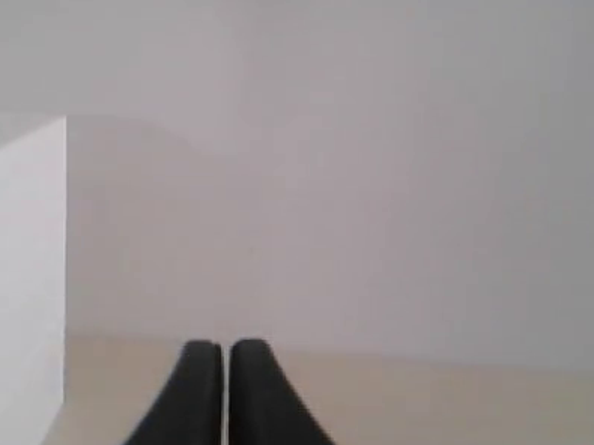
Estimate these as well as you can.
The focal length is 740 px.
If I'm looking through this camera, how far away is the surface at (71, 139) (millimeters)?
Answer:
657
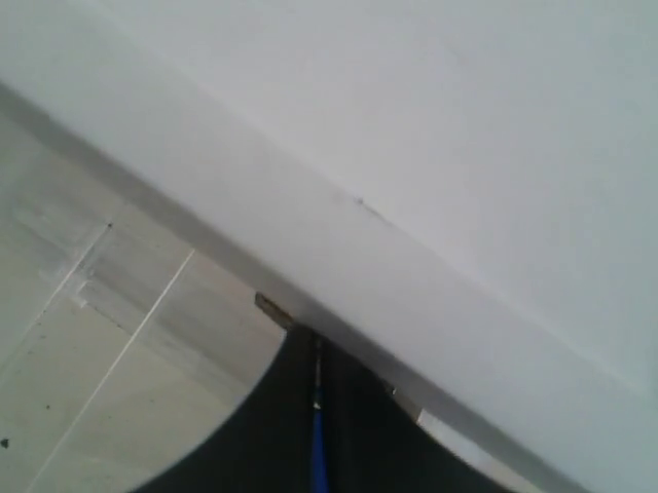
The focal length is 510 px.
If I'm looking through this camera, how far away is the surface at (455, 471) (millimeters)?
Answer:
64
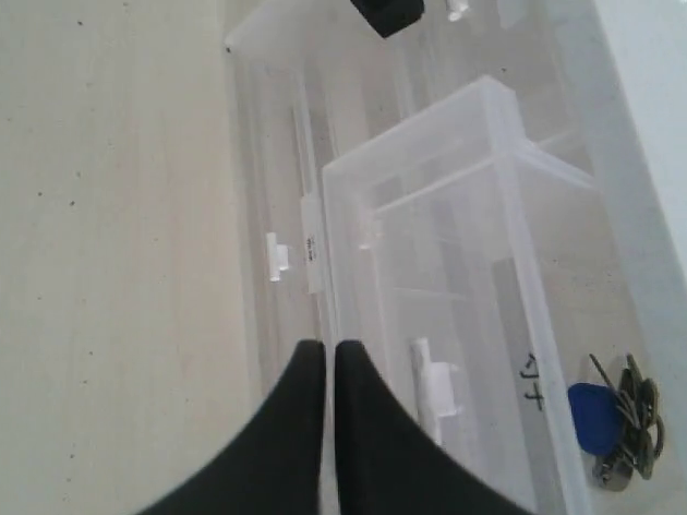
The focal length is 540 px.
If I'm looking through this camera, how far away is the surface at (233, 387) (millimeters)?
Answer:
322
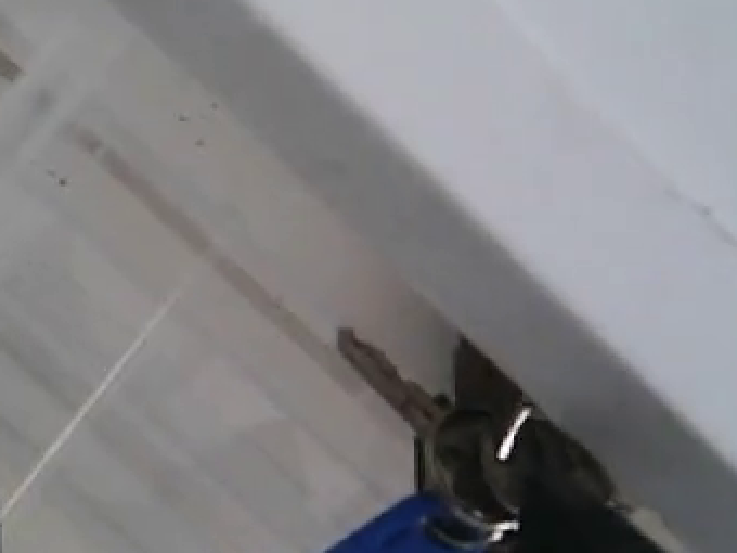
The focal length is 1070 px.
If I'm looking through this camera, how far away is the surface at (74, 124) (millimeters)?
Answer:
328
